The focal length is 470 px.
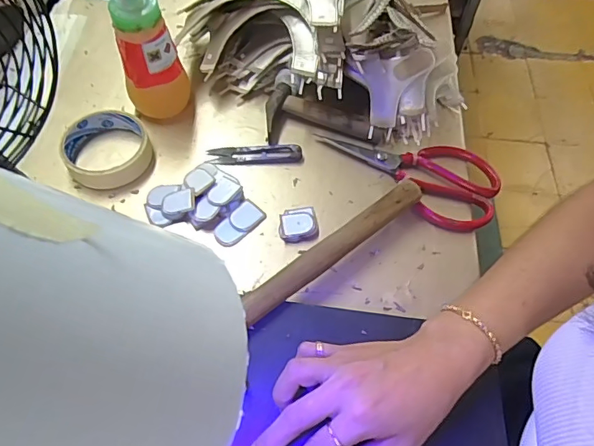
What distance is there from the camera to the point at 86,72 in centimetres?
55.9

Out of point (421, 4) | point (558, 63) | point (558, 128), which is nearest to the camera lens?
point (421, 4)

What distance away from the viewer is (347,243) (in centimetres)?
41.9

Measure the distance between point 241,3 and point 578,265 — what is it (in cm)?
41.9

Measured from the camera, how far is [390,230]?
46.7 centimetres

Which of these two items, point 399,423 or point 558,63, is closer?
point 399,423

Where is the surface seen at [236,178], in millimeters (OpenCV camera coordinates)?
(-62, -45, 480)

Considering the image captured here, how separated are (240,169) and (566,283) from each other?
0.31m

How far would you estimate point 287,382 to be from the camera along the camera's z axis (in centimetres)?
33.3

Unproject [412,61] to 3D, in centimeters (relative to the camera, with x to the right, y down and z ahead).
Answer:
(12.2, -17.0, 49.8)

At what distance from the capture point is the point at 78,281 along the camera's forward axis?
0.269ft

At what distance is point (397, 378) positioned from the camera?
327 millimetres

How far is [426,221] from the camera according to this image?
0.47 m

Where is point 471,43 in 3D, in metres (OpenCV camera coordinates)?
(0.621, -0.639, 1.687)

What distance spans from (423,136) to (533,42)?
1.49m

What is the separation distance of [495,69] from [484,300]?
1.50 metres

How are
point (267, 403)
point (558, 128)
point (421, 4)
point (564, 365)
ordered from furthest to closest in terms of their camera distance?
point (558, 128), point (421, 4), point (267, 403), point (564, 365)

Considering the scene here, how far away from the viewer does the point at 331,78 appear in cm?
49.3

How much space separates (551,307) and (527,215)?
1.06 metres

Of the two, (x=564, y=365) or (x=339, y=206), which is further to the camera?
(x=339, y=206)

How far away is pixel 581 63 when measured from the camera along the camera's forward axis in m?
1.66

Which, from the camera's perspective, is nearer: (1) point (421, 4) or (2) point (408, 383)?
(2) point (408, 383)

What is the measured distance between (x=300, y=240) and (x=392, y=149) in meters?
0.16
